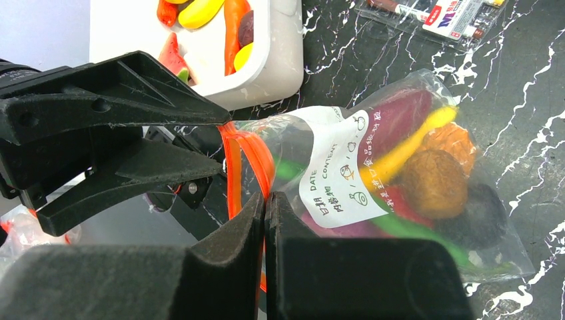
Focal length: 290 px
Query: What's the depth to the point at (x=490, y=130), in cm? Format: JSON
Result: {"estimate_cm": 29.8}
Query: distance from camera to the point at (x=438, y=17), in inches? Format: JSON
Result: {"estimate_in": 12.4}
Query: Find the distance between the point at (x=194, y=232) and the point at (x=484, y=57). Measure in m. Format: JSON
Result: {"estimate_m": 0.483}
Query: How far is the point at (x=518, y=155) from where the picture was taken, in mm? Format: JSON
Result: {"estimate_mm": 286}
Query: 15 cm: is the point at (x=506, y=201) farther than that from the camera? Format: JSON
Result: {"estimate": true}
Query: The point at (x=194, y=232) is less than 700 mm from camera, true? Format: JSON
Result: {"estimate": true}
